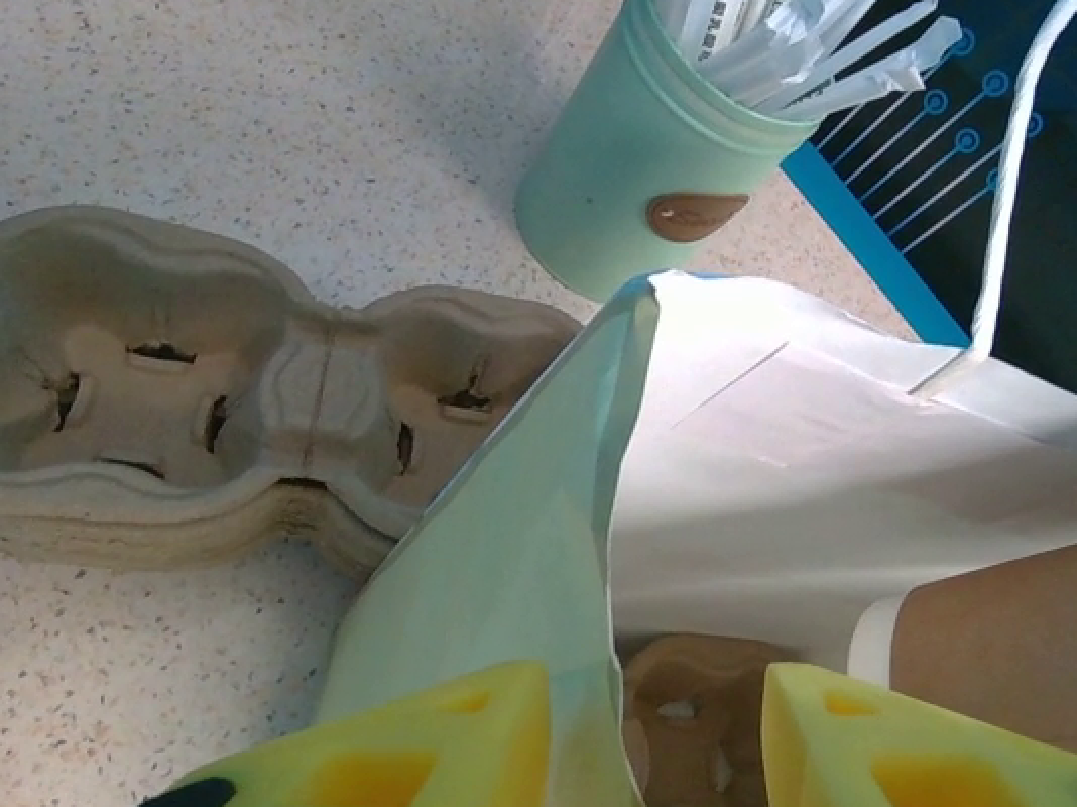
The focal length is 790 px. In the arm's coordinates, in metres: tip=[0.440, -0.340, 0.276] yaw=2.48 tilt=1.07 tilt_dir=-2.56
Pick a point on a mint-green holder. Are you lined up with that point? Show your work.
Mint-green holder: at (648, 132)
Where the gripper would land, going straight down: (312, 797)
Offset right in the picture ≈ 0.070 m
Offset up in the picture ≈ 0.268 m
Picture right, in the arm's axes = (cos(yaw), sin(yaw)) = (cos(2.48), sin(2.48)) = (-0.789, 0.614)
Picture up, in the arm's axes = (-sin(yaw), cos(yaw)) = (-0.614, -0.789)
Move = offset right * picture right + offset up * picture up = 0.070 * (-0.789, 0.614) + 0.268 * (-0.614, -0.789) = (-0.220, -0.168) m
Target = tip + move = (0.440, -0.340) + (-0.220, -0.168) = (0.220, -0.508) m
Distance to move = sqrt((-0.220)^2 + (-0.168)^2) = 0.277 m
Lined up (within 0.02 m)? 0.277 >= 0.02, so no
